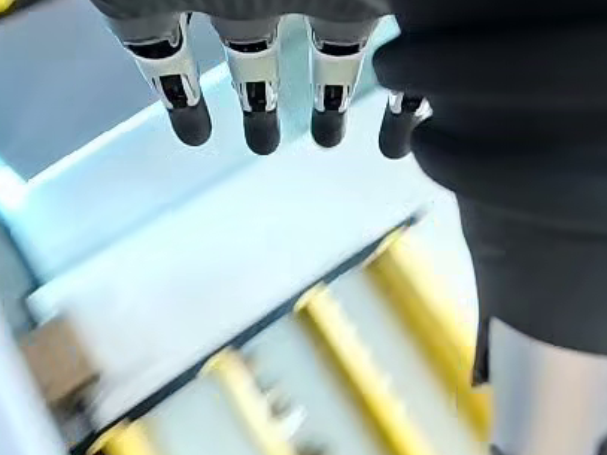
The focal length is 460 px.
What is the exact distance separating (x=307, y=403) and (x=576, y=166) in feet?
3.968

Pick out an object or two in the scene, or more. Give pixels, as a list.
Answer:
- yellow-railed shelf [387, 391]

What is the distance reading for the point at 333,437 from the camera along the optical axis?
1.151 metres

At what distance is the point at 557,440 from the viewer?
0.070 m

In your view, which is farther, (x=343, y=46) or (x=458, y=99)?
(x=343, y=46)

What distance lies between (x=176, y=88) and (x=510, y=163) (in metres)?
0.120

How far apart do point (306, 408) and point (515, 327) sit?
118.8cm

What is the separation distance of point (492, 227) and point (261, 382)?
119.2 centimetres

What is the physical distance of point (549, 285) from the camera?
62 millimetres

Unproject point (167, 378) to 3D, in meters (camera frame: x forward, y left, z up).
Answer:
(1.097, 0.329, -0.366)

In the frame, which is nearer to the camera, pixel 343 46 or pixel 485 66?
pixel 485 66

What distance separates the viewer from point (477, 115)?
0.195ft

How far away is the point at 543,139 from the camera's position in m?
0.056

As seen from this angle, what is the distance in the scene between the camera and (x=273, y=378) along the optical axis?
1184 mm

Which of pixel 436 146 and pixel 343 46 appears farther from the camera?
pixel 343 46

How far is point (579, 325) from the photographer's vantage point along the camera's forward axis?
6.2 cm

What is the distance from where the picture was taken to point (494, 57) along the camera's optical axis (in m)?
0.054

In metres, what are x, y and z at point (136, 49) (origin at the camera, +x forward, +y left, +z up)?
(0.126, 0.045, 0.048)
